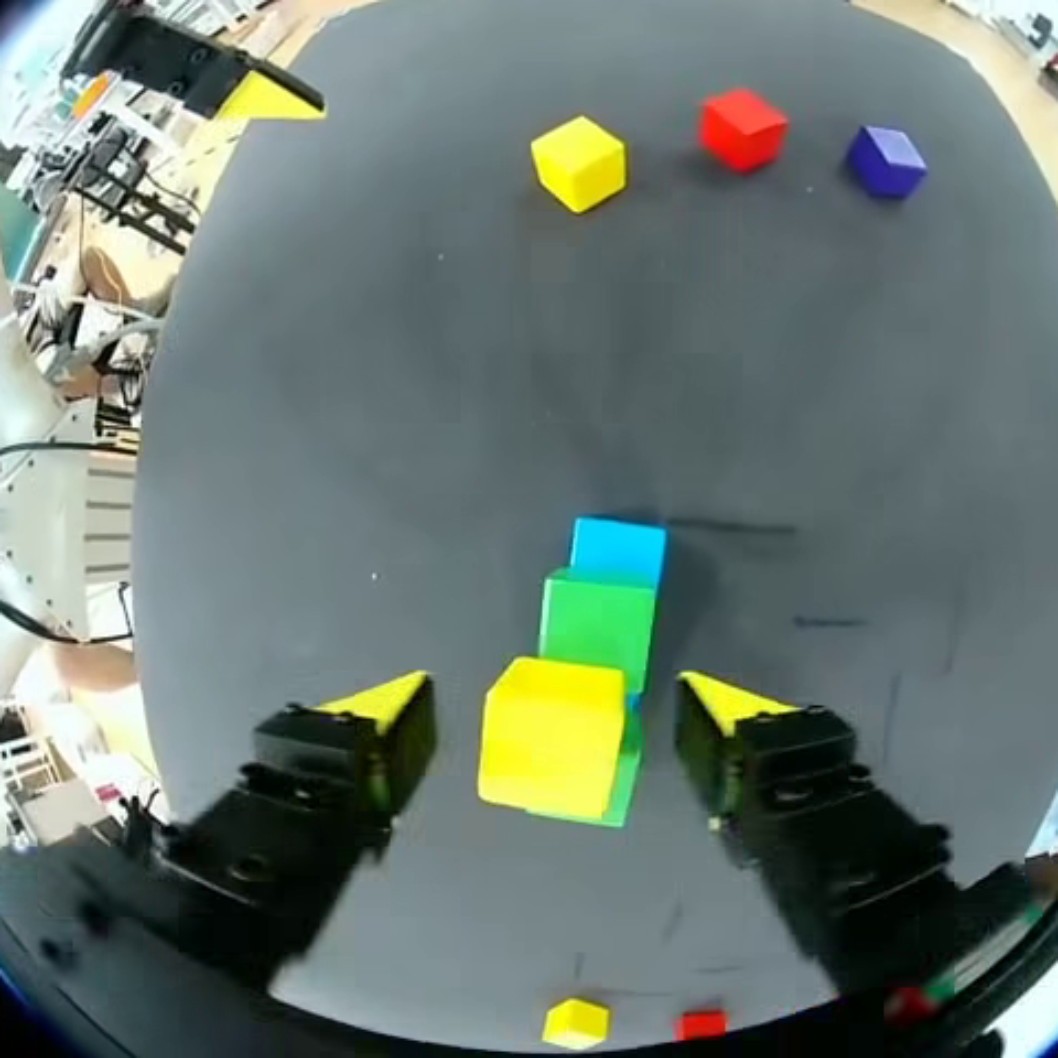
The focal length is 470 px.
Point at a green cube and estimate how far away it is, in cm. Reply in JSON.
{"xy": [598, 616], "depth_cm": 12.2}
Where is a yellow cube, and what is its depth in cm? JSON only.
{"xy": [580, 159], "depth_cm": 15.2}
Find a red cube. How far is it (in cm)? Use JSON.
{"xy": [741, 131], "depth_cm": 14.6}
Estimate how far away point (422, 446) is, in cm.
18.9
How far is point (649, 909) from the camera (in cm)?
17.3
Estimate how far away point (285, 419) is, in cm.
19.8
